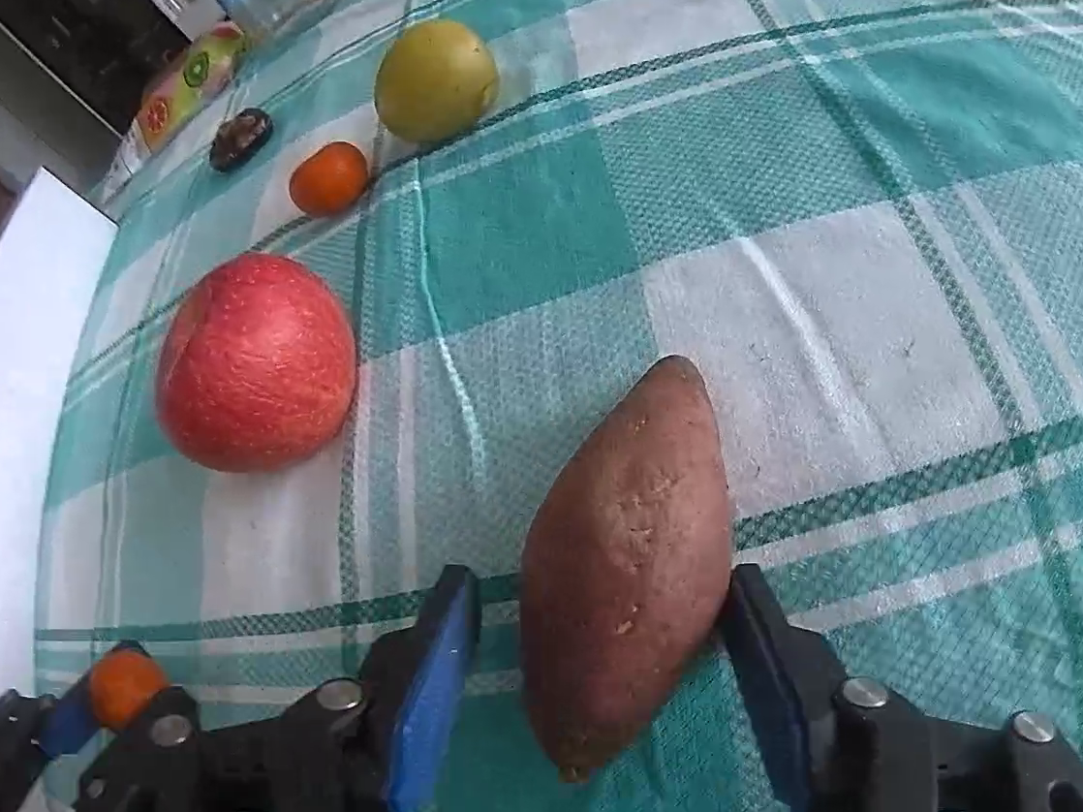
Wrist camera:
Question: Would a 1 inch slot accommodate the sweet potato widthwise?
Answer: No

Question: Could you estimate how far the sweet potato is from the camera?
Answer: About 3.8 inches

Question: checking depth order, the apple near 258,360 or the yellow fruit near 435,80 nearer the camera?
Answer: The apple

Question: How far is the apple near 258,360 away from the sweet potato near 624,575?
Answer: About 4.4 inches

